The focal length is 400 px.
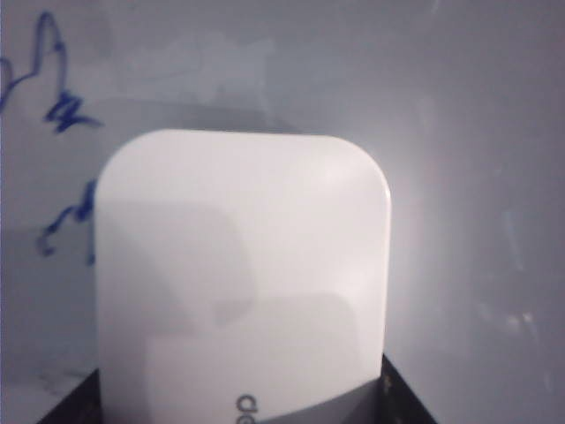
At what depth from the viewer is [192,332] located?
0.278ft

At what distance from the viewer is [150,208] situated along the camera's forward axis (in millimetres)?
82

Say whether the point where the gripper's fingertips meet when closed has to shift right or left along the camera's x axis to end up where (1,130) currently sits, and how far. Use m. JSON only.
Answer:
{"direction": "left", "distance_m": 0.088}

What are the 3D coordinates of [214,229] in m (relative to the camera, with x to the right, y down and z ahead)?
(-0.015, 0.004, 0.085)

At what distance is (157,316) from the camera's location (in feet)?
0.275

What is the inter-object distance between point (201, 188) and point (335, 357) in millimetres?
47

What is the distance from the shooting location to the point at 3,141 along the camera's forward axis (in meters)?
0.136

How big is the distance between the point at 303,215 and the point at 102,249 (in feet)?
0.137

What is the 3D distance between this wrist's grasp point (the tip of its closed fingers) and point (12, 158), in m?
0.109

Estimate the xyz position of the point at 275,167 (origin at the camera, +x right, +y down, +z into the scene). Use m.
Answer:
(-0.003, -0.009, 0.086)

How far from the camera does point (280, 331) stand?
87 mm

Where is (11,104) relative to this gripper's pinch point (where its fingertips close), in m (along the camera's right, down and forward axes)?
(-0.083, -0.073, 0.039)

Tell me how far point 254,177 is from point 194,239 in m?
0.018

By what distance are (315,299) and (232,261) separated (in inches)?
0.79

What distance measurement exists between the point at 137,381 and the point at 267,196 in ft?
0.153

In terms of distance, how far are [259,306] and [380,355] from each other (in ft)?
0.101

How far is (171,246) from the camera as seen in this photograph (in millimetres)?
84

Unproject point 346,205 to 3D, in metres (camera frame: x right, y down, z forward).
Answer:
(0.013, -0.001, 0.089)

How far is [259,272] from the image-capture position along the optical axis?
0.282ft

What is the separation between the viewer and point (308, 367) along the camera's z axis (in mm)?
89

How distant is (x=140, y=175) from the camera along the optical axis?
8.2 cm
